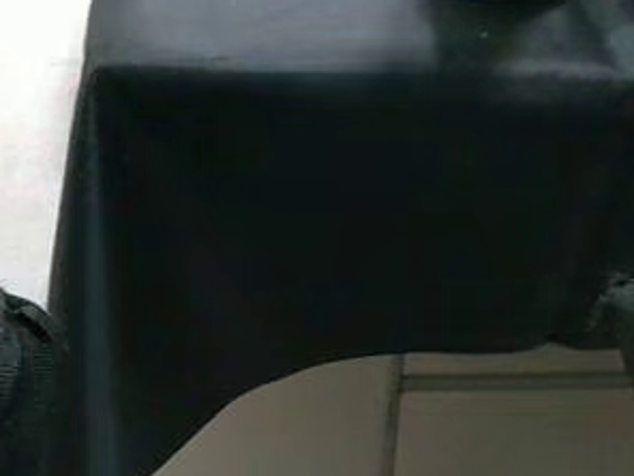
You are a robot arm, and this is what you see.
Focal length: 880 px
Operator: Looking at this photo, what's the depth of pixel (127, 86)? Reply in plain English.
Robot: In this image, the depth of pixel (127, 86) is roughly 24.3 centimetres.
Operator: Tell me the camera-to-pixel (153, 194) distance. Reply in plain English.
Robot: From the viewpoint of this photo, pixel (153, 194) is 25.9 centimetres away.
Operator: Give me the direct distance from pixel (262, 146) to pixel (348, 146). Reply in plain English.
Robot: distance from pixel (262, 146) to pixel (348, 146) is roughly 2.5 centimetres
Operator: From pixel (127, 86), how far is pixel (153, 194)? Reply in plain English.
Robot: A straight line from pixel (127, 86) to pixel (153, 194) would be 3.3 centimetres long.
